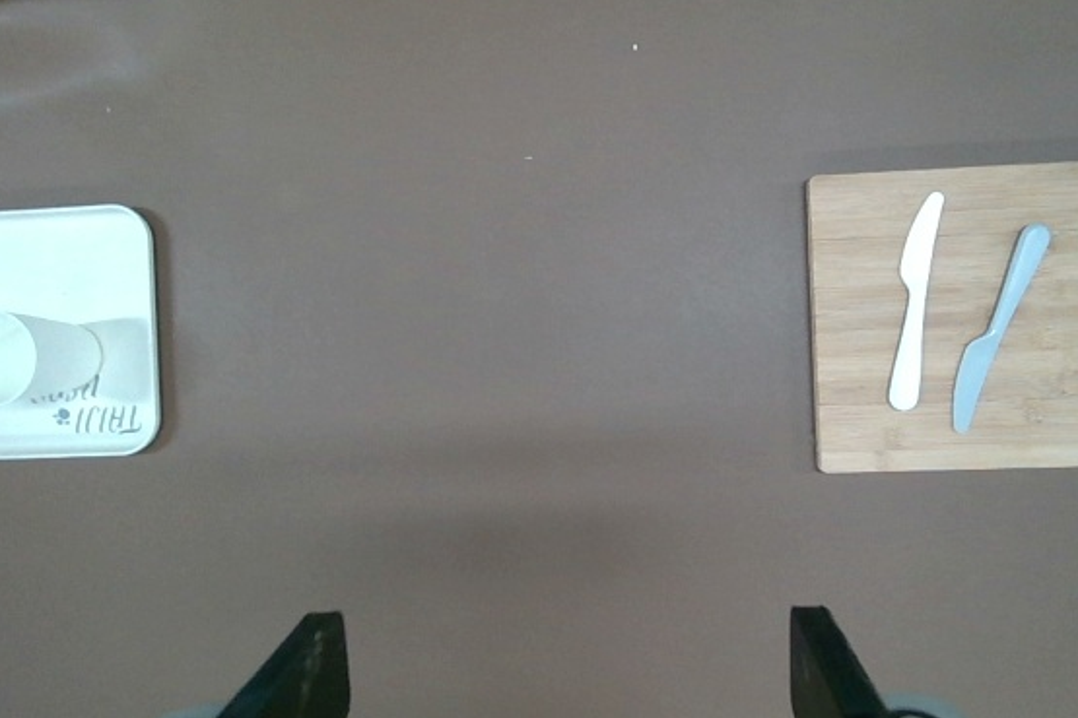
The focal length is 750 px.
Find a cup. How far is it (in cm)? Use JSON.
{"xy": [35, 356], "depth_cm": 58.4}
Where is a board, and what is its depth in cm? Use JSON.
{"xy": [1022, 433], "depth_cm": 58.7}
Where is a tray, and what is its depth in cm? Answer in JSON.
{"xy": [129, 251], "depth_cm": 65.8}
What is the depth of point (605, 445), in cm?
62.9
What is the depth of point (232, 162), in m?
0.66
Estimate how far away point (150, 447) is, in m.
0.66
